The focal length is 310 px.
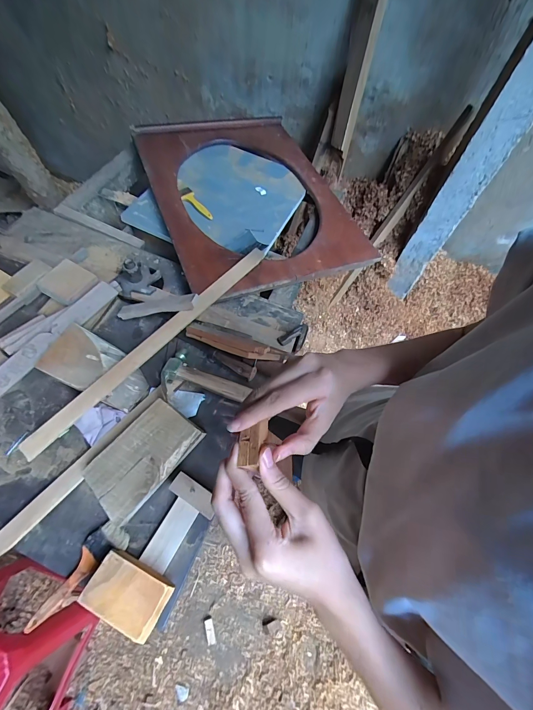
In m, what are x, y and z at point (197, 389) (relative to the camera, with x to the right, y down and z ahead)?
(-0.145, 0.071, 0.658)

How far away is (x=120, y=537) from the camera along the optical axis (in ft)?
1.715

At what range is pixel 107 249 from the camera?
2.673 ft

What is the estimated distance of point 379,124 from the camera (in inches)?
43.94

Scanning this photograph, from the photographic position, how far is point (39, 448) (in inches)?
21.33

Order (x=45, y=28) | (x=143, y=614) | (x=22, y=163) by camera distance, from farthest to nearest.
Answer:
1. (x=22, y=163)
2. (x=45, y=28)
3. (x=143, y=614)

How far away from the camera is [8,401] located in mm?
617

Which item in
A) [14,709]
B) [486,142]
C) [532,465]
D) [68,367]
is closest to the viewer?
[532,465]

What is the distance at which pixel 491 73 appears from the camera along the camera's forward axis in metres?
0.989

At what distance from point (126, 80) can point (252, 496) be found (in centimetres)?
167.4

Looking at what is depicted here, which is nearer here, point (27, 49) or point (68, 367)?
point (68, 367)

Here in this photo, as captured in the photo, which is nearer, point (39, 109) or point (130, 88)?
point (130, 88)

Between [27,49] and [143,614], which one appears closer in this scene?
[143,614]

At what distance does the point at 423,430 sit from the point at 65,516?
58.4cm

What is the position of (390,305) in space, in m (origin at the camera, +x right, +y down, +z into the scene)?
(0.538, -0.216, 1.365)

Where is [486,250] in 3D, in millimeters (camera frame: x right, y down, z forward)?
(957, -453, 1368)

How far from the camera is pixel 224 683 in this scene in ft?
3.330

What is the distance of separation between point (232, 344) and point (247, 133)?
892 millimetres

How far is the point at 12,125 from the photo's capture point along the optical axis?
1.278 metres

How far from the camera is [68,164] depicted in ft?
5.593

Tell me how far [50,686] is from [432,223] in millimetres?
1909

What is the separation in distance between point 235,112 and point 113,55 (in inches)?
20.55

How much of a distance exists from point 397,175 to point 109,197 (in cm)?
95.0
